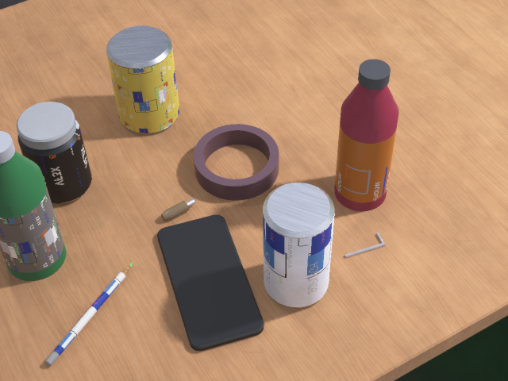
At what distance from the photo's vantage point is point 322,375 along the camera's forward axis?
0.788 meters

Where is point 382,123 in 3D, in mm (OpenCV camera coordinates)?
(127, -66, 822)

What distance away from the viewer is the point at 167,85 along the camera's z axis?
3.144 feet

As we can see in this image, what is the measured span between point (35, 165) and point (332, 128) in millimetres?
369

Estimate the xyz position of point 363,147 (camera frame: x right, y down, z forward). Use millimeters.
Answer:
(111, -44, 842)

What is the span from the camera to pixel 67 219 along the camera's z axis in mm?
919

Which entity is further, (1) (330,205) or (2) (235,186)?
(2) (235,186)

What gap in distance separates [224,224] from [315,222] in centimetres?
17.1

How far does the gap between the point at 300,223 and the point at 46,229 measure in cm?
25.7

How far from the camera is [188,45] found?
1.109m

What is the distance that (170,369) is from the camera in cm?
79.6

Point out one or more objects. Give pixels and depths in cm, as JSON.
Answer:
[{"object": "can", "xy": [297, 244], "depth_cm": 75.4}, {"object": "plug", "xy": [177, 209], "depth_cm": 91.0}]

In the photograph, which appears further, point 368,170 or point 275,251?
point 368,170

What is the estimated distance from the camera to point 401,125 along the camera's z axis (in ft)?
3.292

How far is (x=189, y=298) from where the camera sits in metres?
0.838

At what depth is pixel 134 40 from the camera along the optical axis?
94.5cm

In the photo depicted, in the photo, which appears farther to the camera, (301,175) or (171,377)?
(301,175)

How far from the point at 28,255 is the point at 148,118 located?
23.1 cm
